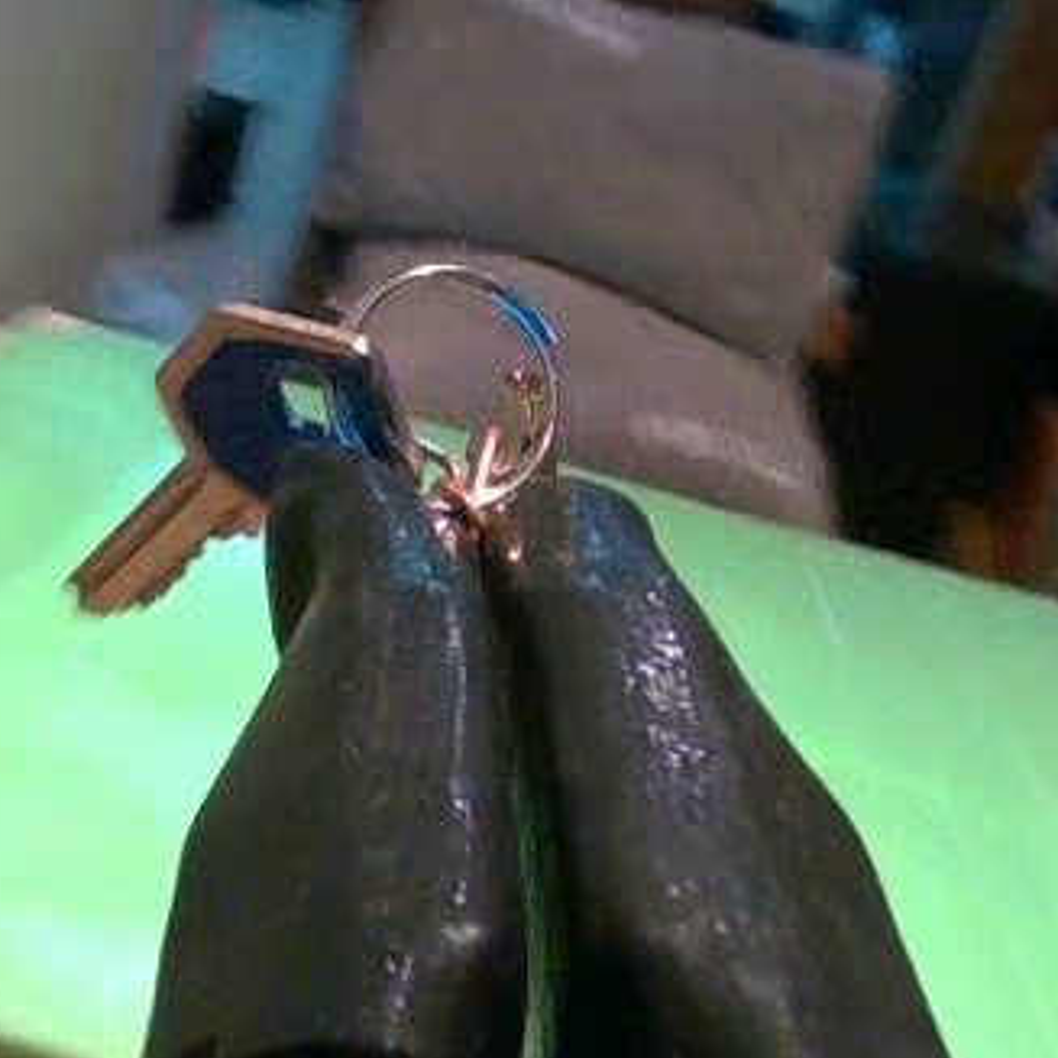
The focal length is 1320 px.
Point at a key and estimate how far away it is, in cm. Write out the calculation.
Location: (266, 380)
Edge pixels: (164, 366), (256, 530)
Size in the image = sqrt((256 - 164)^2 + (530 - 366)^2) = 188 px
Physical size ≈ 1.7 cm
Depth = focal length * physical size / size in the image = 1320 * 1.7 / 188 = 11.9 cm
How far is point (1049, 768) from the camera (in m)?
0.60
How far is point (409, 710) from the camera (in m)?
0.07
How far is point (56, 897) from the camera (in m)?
0.38
